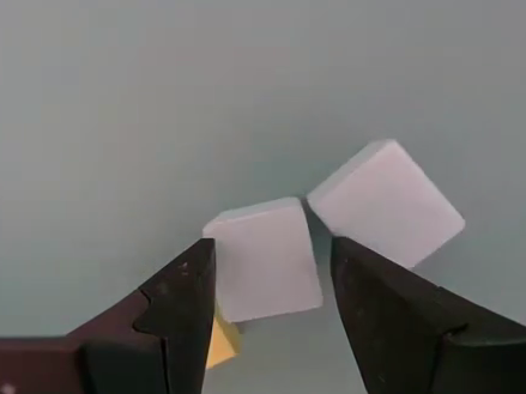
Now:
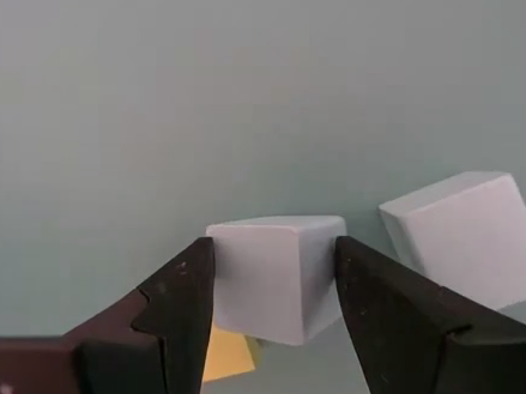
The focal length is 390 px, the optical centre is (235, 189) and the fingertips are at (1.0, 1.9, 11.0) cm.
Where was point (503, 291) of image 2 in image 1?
[418, 241]
